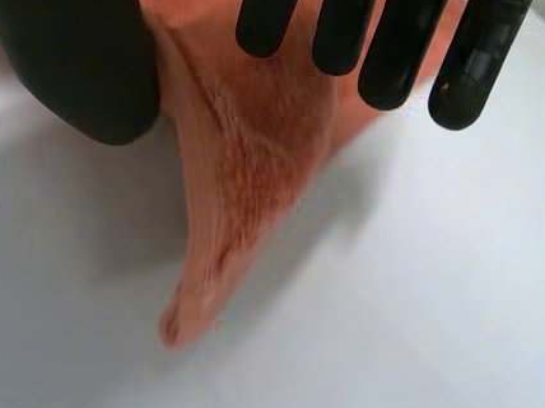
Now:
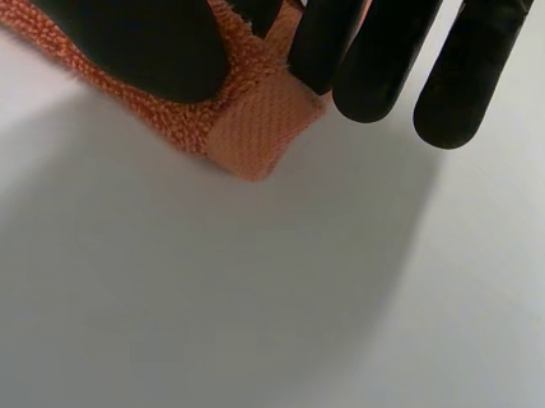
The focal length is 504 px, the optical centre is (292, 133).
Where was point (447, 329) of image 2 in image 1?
out of view
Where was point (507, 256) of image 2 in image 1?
out of view
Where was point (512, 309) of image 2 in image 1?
out of view
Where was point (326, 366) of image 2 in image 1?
out of view
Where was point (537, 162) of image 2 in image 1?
out of view
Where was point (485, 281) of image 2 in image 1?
out of view
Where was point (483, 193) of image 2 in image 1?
out of view
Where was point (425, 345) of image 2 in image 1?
out of view
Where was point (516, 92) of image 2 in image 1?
out of view
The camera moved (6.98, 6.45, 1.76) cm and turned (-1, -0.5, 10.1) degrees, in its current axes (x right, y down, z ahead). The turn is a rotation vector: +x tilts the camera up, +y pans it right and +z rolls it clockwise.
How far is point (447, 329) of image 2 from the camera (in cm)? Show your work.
Same point in image 1: out of view, so can't triangulate
Depth ≈ 13.9 cm
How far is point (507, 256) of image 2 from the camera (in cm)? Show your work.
Same point in image 1: out of view, so can't triangulate
Depth ≈ 16.4 cm
